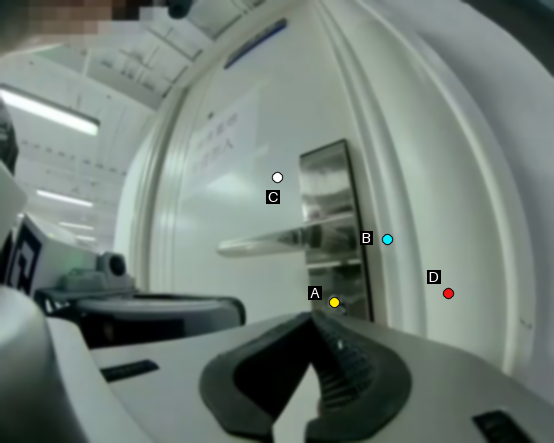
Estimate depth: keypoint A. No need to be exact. approx. 165 millimeters
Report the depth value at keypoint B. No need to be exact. approx. 129 millimeters
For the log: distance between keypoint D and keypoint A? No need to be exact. approx. 109 millimeters
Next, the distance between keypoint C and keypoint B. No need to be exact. approx. 188 millimeters
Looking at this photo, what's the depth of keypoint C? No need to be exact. approx. 268 millimeters
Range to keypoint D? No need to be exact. approx. 84 millimeters
